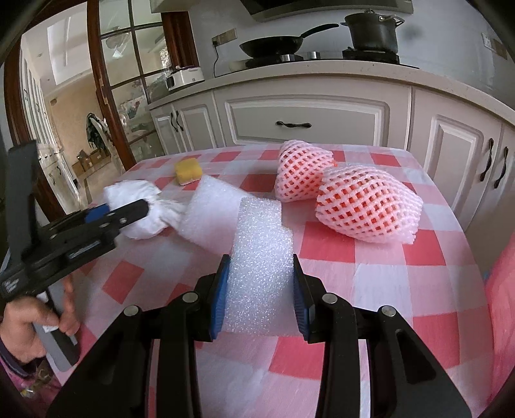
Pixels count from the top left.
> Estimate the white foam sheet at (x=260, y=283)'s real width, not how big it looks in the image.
Around 3.5 cm
